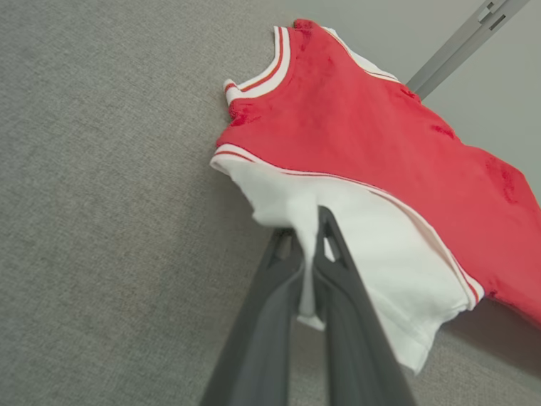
Query: depth from camera for the point at <395, 6>
Give it in m. Answer in a sentence.
Result: From the lens, the point at <395, 6> is about 0.639 m away.
Query: depth from camera for the point at <243, 21>
Give it in m. Answer in a sentence.
Result: From the lens, the point at <243, 21> is about 0.307 m away.
Query: depth from camera for the point at <80, 282>
Give it in m. Answer in a sentence.
Result: From the lens, the point at <80, 282> is about 0.146 m away.
Query: depth from camera for the point at <20, 272>
Give it in m. Answer in a sentence.
Result: From the lens, the point at <20, 272> is about 0.139 m away.
Query: depth from camera for the point at <514, 339>
Give it in m. Answer in a sentence.
Result: From the lens, the point at <514, 339> is about 0.251 m away.
Query: depth from camera for the point at <92, 269>
Give it in m. Answer in a sentence.
Result: From the lens, the point at <92, 269> is about 0.150 m away.
